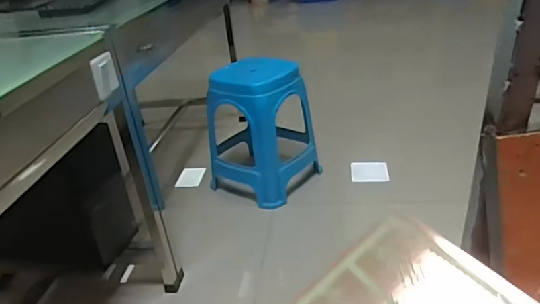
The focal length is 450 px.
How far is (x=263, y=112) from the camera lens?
154.7 centimetres

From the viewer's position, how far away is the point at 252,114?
1.566 metres

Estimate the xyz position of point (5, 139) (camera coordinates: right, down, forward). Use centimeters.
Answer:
(-45.6, -2.0, 78.6)

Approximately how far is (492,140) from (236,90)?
1.110 metres

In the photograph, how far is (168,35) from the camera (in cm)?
134.7

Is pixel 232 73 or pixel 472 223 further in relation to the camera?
pixel 232 73

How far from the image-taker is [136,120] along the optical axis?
116.3 centimetres

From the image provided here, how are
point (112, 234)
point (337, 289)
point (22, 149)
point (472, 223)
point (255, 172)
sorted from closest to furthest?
point (337, 289) → point (472, 223) → point (22, 149) → point (112, 234) → point (255, 172)

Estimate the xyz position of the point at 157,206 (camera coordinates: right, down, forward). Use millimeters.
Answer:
(-305, 149, 1222)

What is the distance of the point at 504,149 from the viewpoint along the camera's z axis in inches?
21.66

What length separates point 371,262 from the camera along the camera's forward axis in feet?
1.069

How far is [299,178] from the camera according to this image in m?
1.841

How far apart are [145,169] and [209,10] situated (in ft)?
3.813

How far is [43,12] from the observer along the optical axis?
1.309 m

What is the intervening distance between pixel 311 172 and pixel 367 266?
155.7 cm

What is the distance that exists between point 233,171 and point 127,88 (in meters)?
0.660

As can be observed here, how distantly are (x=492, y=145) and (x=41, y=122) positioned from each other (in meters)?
0.771

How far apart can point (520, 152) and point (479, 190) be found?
0.276 feet

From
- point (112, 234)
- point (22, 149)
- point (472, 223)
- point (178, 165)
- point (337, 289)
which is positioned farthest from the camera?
point (178, 165)

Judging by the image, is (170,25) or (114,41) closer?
(114,41)

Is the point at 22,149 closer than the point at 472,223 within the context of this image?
No

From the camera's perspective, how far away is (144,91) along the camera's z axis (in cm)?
229.5

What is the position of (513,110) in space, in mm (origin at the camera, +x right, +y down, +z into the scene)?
(295, -50, 545)
